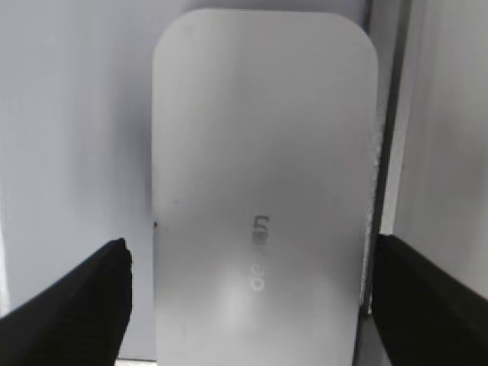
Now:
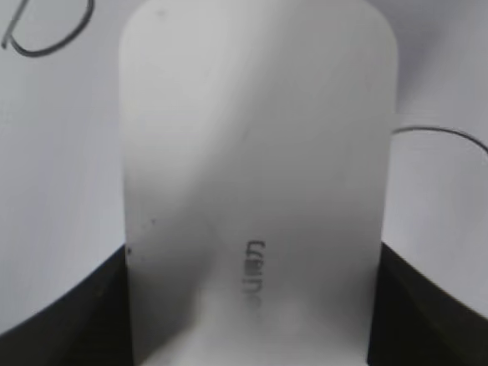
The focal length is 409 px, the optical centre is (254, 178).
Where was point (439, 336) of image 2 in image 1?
on the gripper
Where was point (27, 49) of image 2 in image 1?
out of view
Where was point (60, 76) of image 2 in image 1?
out of view
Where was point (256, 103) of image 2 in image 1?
out of view
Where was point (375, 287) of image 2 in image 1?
on the gripper
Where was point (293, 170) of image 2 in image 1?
out of view
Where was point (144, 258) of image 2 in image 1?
moved
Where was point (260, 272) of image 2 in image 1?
moved
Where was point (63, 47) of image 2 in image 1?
out of view
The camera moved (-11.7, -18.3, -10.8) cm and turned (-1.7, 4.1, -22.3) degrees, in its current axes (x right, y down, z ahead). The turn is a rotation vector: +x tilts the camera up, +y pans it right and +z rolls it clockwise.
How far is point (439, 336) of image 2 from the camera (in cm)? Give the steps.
In image 1: it moves with the camera, so can't triangulate
Depth by eye ≈ 7.1 cm
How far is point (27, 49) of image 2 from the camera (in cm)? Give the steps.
In image 1: out of view, so can't triangulate
Depth by eye ≈ 20.4 cm
